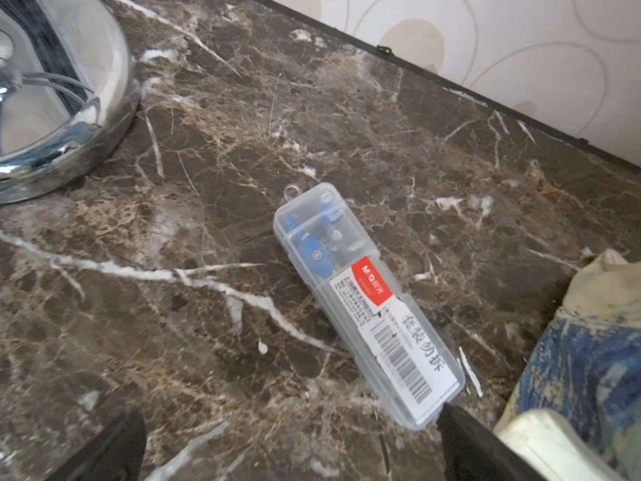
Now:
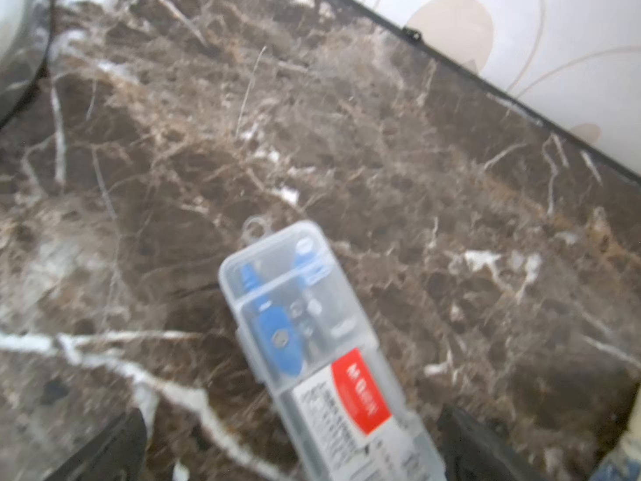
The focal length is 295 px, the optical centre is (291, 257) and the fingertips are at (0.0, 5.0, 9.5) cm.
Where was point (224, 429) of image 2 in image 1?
[286, 320]
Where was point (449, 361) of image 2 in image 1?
[431, 271]
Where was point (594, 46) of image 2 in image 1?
[518, 44]
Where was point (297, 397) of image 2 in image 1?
[332, 285]
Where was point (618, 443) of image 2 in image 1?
[555, 315]
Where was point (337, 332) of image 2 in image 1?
[353, 248]
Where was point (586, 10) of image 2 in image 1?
[505, 22]
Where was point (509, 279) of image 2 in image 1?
[470, 214]
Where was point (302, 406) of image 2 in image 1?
[336, 290]
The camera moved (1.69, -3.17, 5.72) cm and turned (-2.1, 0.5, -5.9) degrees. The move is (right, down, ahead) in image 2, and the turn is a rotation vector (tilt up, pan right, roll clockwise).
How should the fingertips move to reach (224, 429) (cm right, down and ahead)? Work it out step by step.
In image 1: (286, 320)
Lens distortion: small
Without the rotation = (286, 320) rotated by (2.1, -0.5, 5.9) degrees = (278, 308)
Parallax in y = 308 - 429 = -121 px
Pixels from centre = 308 - 257 = 51 px
Depth = (focal length · move down - pixels from centre · move ahead) / parallax = (295 · (-3.17) - 51 · 5.72) / (-121) = (-935.15 - 291.72) / (-121) = -1226.87 / (-121) = 10.1 cm
Right of the camera ≈ -2.3 cm
Down from the camera ≈ 5.5 cm
Offset = (right, down, depth) - fingertips = (-2.3, 5.5, 10.1) - (0.0, 5.0, 9.5) = (-2.3, 0.5, 0.6) cm
Is that point where the fingertips would close? maybe
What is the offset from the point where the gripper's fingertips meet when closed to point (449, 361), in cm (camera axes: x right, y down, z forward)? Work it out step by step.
In image 1: (431, 271)
Lens distortion: small
Without the rotation = (431, 271) rotated by (2.1, -0.5, 5.9) degrees = (426, 274)
Parallax in y = 274 - 361 = -87 px
Pixels from centre = 274 - 257 = 17 px
Depth = (focal length · move down - pixels from centre · move ahead) / parallax = (295 · (-3.17) - 17 · 5.72) / (-87) = (-935.15 - 97.24) / (-87) = -1032.39 / (-87) = 11.9 cm
Right of the camera ≈ 6.5 cm
Down from the camera ≈ 3.9 cm
Offset = (right, down, depth) - fingertips = (6.5, 3.9, 11.9) - (0.0, 5.0, 9.5) = (6.5, -1.1, 2.4) cm
Is that point where the fingertips would close? no
